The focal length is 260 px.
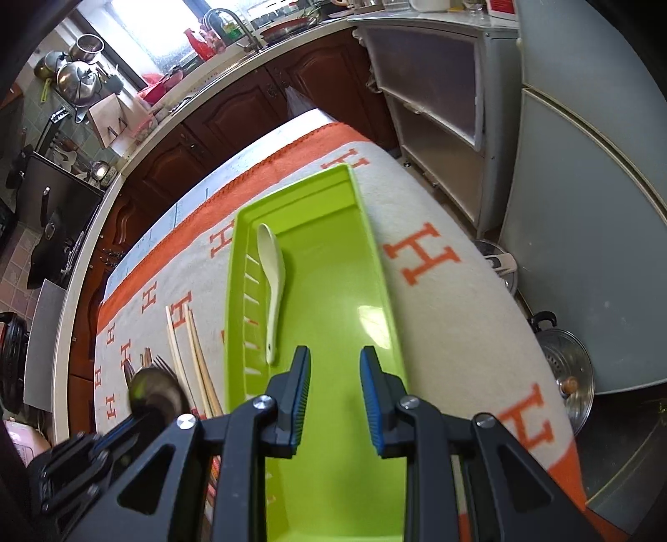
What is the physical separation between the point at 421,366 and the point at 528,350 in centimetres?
7.8

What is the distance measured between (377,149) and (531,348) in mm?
271

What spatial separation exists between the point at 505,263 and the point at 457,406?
2.191 ft

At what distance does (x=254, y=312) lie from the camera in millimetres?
202

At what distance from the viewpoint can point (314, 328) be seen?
19.8cm

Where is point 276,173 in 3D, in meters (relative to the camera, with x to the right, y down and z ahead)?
(-0.078, -0.154, 0.314)

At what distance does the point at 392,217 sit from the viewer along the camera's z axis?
0.215 metres

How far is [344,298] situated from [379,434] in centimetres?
13.3

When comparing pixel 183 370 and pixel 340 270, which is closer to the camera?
pixel 340 270

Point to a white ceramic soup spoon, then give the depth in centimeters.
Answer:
[272,275], 21.9 centimeters

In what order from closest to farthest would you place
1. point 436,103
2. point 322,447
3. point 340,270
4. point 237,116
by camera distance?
point 322,447
point 340,270
point 436,103
point 237,116

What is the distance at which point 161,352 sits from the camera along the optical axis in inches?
10.41

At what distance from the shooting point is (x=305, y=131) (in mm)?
349

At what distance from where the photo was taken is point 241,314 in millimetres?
189

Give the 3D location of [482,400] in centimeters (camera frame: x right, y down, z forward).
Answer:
(9.5, 7.2, 13.2)

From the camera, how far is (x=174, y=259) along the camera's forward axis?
33.2cm

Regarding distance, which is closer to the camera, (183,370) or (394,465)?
(394,465)

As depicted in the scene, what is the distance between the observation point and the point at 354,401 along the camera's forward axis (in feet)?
0.533
